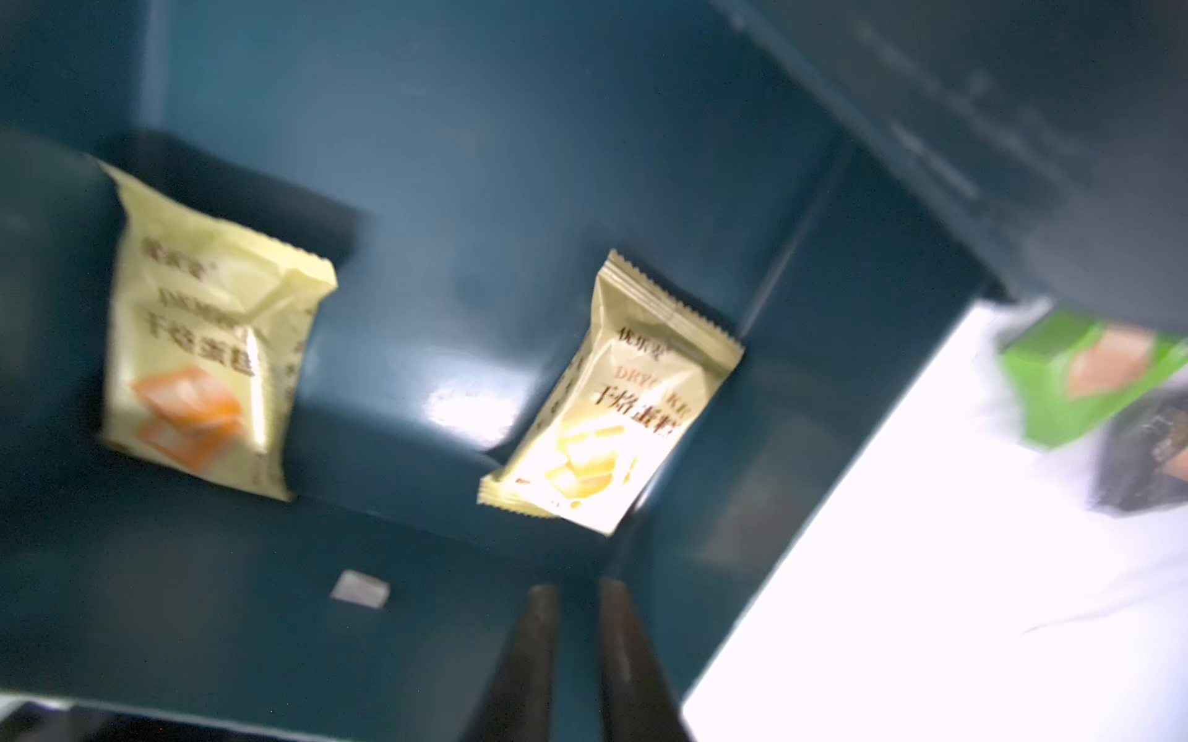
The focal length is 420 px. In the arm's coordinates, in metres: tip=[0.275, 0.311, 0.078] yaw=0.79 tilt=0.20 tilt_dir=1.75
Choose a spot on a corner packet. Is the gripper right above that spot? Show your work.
Corner packet: at (612, 399)
Going straight down, the gripper lands at: (565, 483)
Error right in the image ≈ 0.015 m
Error up in the image ≈ 0.029 m
Image right, in the arm's axes = (cos(yaw), sin(yaw)) = (cos(0.79), sin(0.79)) = (0.704, 0.710)
Image up, in the arm's axes = (-sin(yaw), cos(yaw)) = (-0.710, 0.704)
Move = error right × image right + error up × image up = 0.015 × (0.704, 0.710) + 0.029 × (-0.710, 0.704) = (-0.010, 0.031) m
Goal = tip + move = (0.275, 0.311) + (-0.010, 0.031) = (0.265, 0.342) m
Distance to move = √((-0.010)² + 0.031²) = 0.033 m
Lined up (within 0.02 m)? 0.033 ≥ 0.02, so no
